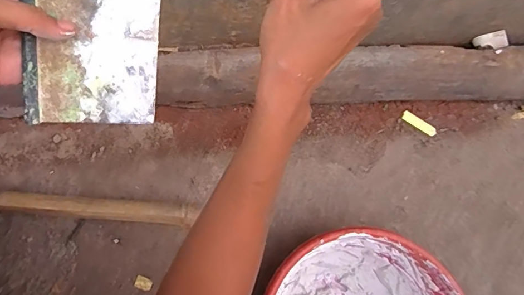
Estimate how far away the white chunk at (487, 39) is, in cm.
59.2
